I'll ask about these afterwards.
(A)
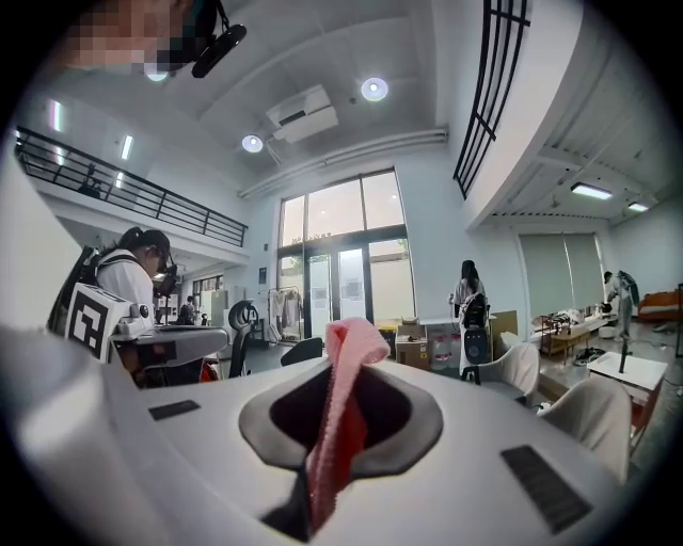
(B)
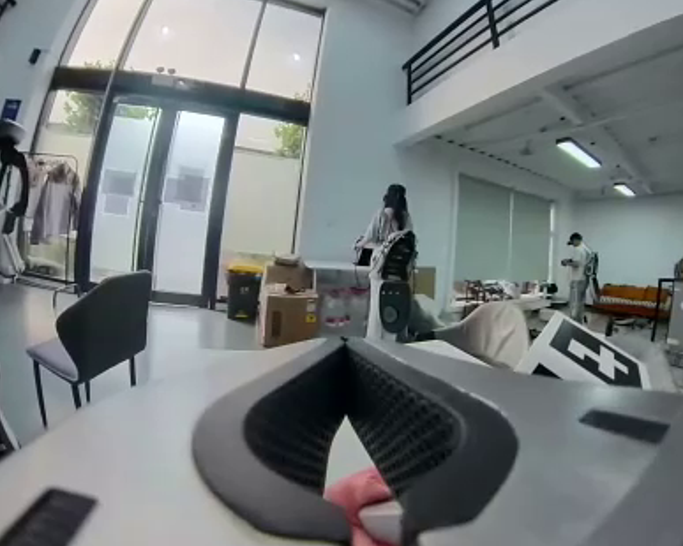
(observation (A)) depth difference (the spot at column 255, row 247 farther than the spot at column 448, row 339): 227 centimeters
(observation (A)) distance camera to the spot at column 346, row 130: 364 centimeters
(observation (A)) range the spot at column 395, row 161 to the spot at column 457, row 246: 265 centimeters
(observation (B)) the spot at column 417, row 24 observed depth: 296 centimeters
